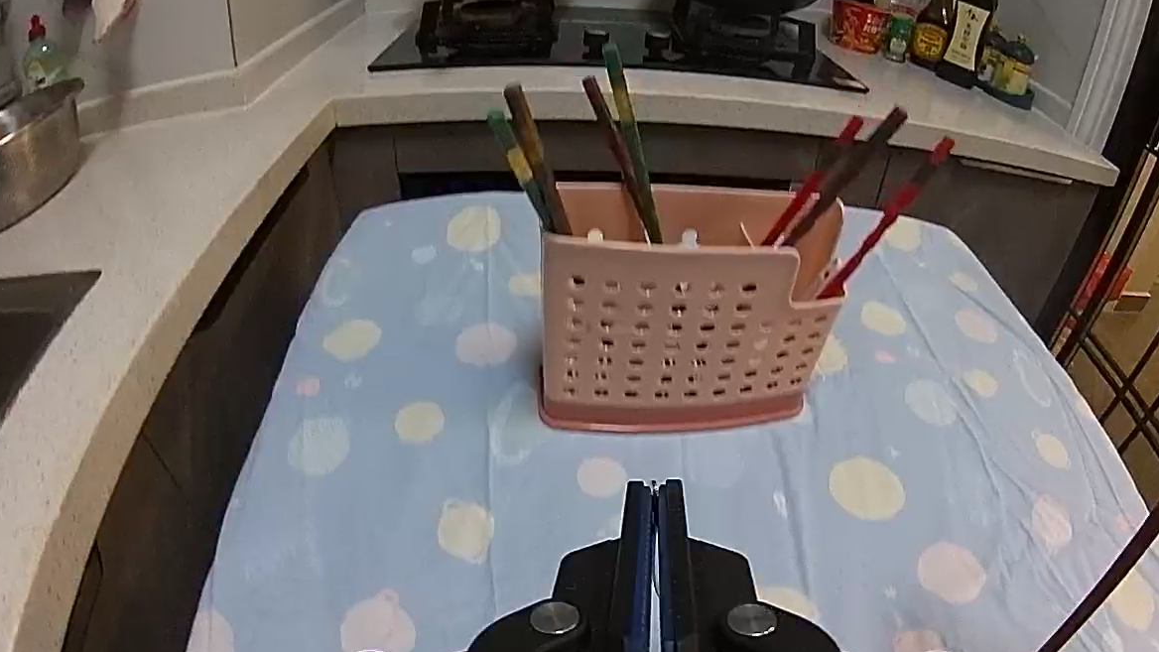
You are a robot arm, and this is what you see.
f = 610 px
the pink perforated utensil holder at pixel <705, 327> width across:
7 in
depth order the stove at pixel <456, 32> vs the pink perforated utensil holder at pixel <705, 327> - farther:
The stove
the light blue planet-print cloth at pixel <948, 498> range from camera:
15 in
